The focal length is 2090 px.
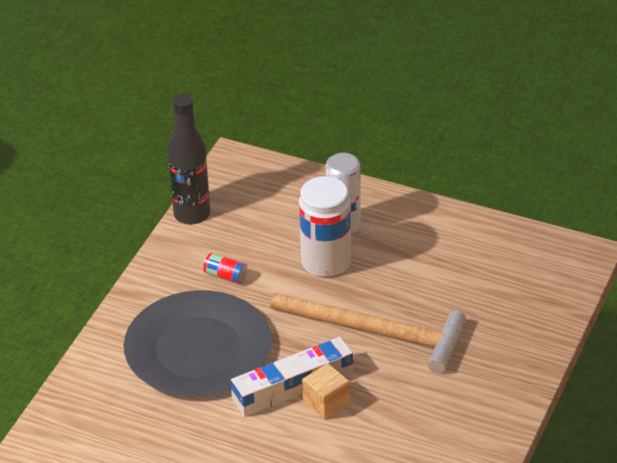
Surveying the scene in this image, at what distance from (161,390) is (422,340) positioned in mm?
397

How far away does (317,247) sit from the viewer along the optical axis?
319.9cm

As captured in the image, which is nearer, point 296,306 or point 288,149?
point 296,306

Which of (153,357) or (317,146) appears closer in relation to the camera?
(153,357)

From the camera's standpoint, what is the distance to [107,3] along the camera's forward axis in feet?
16.179

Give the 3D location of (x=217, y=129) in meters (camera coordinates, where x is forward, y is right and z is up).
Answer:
(4.575, -0.200, 0.223)

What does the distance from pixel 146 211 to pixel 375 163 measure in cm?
50.5

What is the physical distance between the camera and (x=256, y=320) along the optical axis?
3.159 meters

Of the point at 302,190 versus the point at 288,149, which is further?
the point at 288,149

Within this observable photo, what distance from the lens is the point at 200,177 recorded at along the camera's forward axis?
129.32 inches

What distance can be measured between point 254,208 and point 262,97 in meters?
1.313

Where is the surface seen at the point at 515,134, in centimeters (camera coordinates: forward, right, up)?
(453.9, 45.0, 21.1)

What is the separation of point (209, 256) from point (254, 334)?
0.554 ft

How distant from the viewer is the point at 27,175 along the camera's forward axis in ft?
14.691

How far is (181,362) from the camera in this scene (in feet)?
10.208

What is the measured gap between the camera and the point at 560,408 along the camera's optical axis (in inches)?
155.13

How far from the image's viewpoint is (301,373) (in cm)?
303.4
